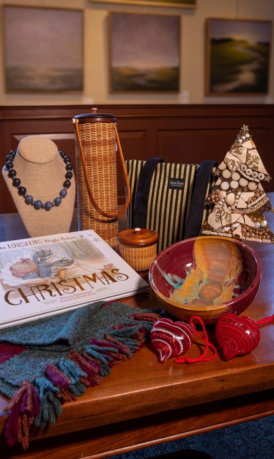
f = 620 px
The picture puts the burlap necklace display bust at a depth of 1.6 metres.
Comparing the black and gold striped tote bag with the ceramic bowl, the nearer to the camera is the ceramic bowl.
From the lens, the beaded necklace is about 1.6 metres away.
The camera's distance to the red glass heart ornament at pixel (237, 335) comes out to 1.1 metres.
Measured from the camera, the woven nantucket basket bottle holder at pixel (98, 174) is 1.5 metres away.
In camera coordinates, the point at (247, 271) has a depth of 1.2 metres.
Checking the point at (125, 312) against the point at (27, 249), the one with less depth is the point at (125, 312).
The point at (140, 300) lies at roughly 1.3 metres from the camera.
